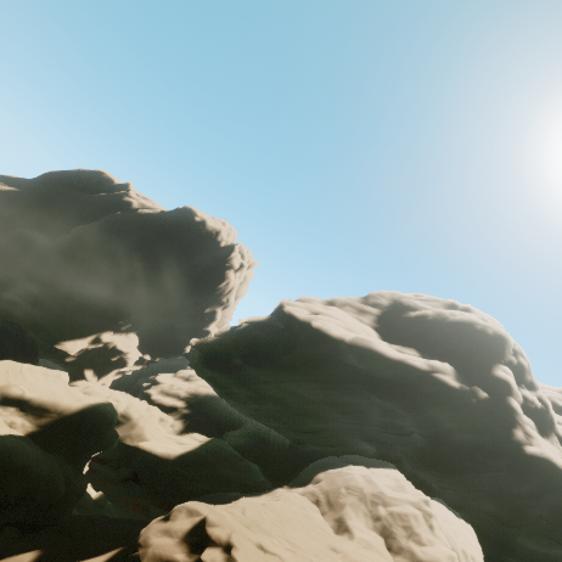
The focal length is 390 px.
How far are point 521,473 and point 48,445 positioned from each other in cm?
2925

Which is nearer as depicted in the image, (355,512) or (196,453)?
(355,512)

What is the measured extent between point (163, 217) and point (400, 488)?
4702 cm

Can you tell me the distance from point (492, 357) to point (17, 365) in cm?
3271

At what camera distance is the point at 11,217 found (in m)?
54.2

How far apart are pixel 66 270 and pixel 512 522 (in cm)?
5249

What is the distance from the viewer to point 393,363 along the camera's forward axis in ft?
72.0

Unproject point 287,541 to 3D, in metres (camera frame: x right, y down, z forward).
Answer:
(0.17, 6.77, 9.39)

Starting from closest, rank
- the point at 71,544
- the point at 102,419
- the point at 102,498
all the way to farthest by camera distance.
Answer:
the point at 71,544
the point at 102,419
the point at 102,498

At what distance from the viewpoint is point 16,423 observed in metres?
21.5

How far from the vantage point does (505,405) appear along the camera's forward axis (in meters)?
25.1

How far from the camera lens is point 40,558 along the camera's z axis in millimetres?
9325

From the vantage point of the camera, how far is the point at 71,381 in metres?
43.7

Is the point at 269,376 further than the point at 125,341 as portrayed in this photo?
No

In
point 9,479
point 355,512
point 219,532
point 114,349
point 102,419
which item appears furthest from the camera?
point 114,349

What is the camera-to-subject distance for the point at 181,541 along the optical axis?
8.74m

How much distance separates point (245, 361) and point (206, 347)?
8.13 feet

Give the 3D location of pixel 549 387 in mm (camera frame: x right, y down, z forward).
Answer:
(49453, 19661, 66246)

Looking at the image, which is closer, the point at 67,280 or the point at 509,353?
the point at 509,353

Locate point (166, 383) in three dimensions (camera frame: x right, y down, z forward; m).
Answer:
(-14.24, 13.10, 48.82)

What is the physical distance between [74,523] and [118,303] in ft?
131

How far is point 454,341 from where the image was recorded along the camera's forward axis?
28011 mm

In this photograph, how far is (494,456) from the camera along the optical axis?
2400cm
